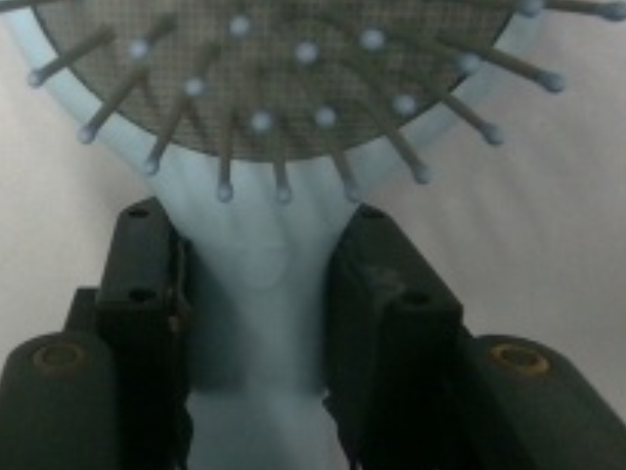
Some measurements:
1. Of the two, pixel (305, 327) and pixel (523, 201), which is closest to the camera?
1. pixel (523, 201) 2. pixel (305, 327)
2
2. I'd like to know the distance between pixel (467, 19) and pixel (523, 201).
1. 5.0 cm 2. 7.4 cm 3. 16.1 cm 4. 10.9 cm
1
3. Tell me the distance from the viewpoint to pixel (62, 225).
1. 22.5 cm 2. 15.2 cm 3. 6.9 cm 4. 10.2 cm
4
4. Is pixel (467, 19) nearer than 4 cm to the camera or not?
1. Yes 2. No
2
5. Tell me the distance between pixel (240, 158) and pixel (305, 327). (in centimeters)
2.5 cm.
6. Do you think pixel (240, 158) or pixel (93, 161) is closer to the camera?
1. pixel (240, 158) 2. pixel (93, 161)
1
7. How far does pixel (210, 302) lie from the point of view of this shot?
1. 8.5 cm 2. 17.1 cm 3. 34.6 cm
1
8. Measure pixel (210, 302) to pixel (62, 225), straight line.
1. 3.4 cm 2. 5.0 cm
1
